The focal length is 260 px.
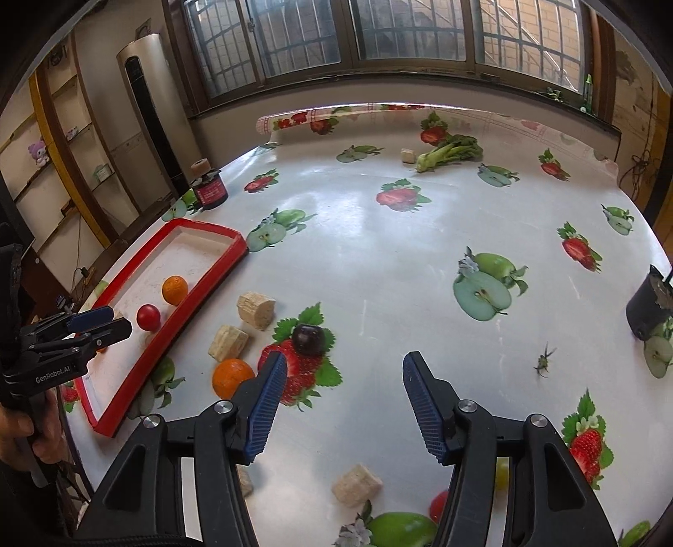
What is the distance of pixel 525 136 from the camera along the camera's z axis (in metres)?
0.363

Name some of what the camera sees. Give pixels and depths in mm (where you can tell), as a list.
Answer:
- green grape (502, 473)
- black jar (209, 192): 393 mm
- cherry tomato (438, 505)
- plum (308, 340): 194 mm
- black cup (648, 312)

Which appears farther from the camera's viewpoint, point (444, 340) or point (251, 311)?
point (251, 311)

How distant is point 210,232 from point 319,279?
7.55 inches

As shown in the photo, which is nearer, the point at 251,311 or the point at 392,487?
the point at 392,487

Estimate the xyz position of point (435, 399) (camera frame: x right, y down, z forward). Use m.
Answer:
(0.032, 0.038, 0.081)

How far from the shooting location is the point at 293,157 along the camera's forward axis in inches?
19.51

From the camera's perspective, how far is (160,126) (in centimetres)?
119.2

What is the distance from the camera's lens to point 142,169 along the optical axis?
145.8cm

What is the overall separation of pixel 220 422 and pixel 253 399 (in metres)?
0.017

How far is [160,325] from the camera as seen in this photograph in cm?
25.1

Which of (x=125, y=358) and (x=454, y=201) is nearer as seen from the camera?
(x=125, y=358)

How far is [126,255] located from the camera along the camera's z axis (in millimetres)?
348

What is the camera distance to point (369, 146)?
0.475 metres

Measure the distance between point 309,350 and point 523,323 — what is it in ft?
0.616

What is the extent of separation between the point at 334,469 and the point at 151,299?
1.022ft

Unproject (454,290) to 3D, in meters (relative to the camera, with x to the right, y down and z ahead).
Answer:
(0.103, 0.000, 0.225)

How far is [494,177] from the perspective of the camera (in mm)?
345
